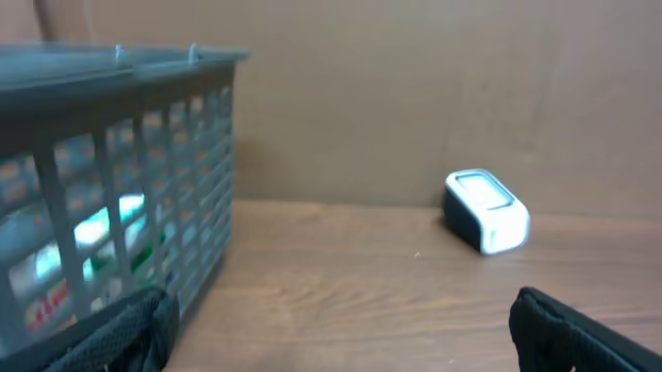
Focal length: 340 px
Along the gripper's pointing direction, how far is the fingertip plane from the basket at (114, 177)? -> 121 mm
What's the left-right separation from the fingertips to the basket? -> left 137 mm
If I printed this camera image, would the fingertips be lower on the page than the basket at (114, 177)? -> yes
